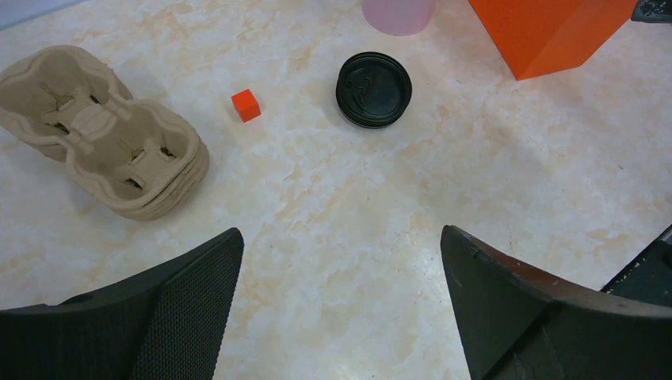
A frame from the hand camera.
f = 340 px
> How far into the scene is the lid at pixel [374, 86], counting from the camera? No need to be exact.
44 centimeters
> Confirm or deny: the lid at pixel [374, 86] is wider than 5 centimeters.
Yes
